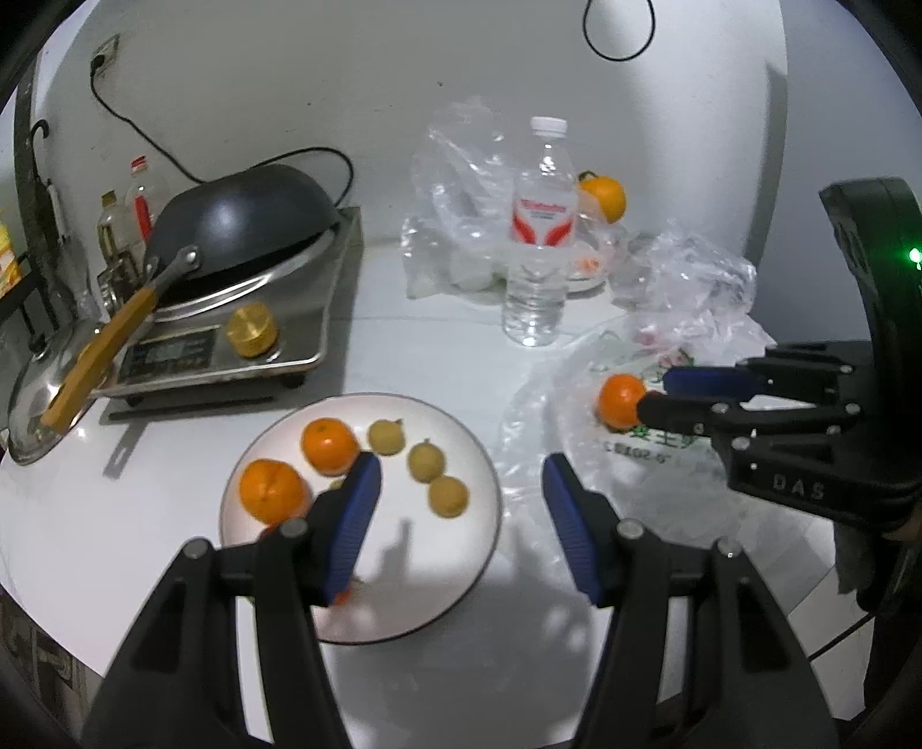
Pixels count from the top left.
Input: Would you say the smooth round yellow fruit at 449,498 is narrower than 1 centimeter?
A: Yes
B: No
Output: B: No
Input: Given the location of the smooth round yellow fruit at 449,498, what camera-frame translation (left/right, up/down, forward/back) would bring the orange at 331,448 to it?
A: left by 7.8 centimeters, up by 2.5 centimeters, back by 1.7 centimeters
B: right by 7.8 centimeters, up by 2.5 centimeters, back by 1.7 centimeters
C: left by 7.8 centimeters, down by 2.5 centimeters, back by 1.7 centimeters
D: right by 7.8 centimeters, down by 2.5 centimeters, back by 1.7 centimeters
Output: D: right by 7.8 centimeters, down by 2.5 centimeters, back by 1.7 centimeters
Input: Against the plate at 418,565, is the orange at 331,448 down or up in the picture?
A: up
B: down
Output: A: up
